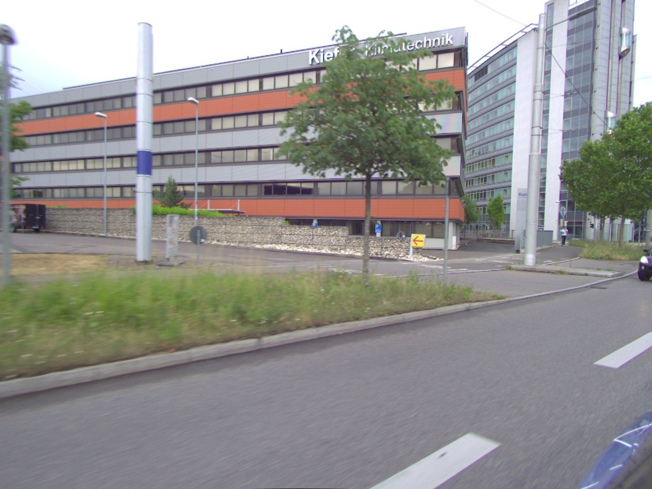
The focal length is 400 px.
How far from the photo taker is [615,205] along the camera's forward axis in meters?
32.3

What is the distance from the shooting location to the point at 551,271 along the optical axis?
58.5ft

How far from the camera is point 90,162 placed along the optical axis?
186ft

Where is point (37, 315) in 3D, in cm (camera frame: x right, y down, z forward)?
(-379, 90, 511)

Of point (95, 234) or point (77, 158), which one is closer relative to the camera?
point (95, 234)

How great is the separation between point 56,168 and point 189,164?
82.3ft

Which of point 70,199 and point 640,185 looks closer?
point 640,185

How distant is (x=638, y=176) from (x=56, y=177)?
69.2 metres

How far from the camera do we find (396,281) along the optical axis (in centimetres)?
961

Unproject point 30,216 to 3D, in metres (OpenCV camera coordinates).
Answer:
(-21.77, -1.99, 28.55)

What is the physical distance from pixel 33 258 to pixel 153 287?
7896mm

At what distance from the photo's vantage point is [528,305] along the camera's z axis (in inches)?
388

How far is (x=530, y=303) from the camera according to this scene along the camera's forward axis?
10.1m

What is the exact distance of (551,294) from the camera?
38.6 ft

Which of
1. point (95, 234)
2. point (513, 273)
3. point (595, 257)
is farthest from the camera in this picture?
point (95, 234)

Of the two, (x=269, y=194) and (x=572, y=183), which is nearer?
(x=572, y=183)

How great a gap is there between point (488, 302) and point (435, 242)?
32.2 m

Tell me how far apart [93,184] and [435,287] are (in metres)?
58.8

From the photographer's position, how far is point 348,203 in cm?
4322

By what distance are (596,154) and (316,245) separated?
873 inches

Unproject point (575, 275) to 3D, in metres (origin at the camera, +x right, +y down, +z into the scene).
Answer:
(9.87, 1.19, 16.70)

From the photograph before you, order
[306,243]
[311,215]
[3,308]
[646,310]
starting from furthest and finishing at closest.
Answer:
[311,215]
[306,243]
[646,310]
[3,308]

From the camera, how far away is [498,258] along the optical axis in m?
23.5
